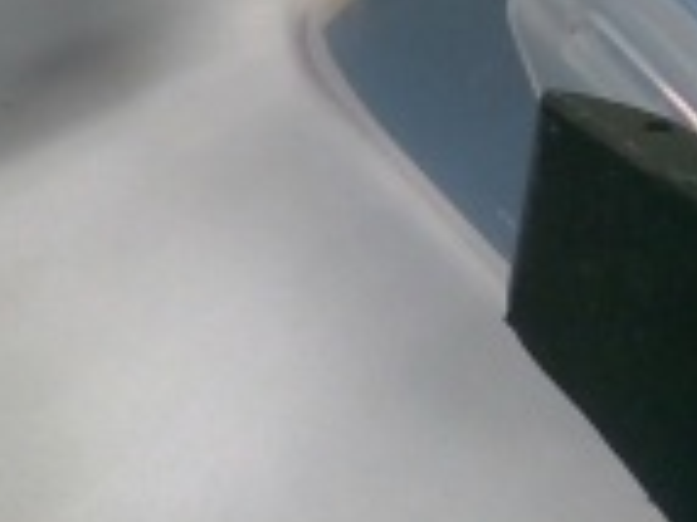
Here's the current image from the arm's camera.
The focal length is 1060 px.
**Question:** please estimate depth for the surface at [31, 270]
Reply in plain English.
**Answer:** Relative to the camera, the surface at [31, 270] sits at a depth of 15 cm.

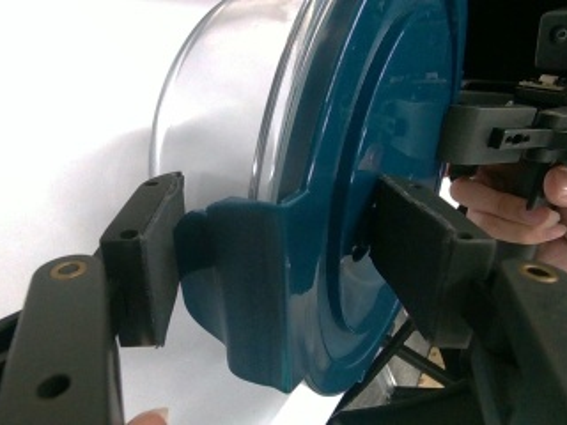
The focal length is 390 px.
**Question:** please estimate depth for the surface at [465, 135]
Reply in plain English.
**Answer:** Relative to the camera, the surface at [465, 135] sits at a depth of 16 cm.

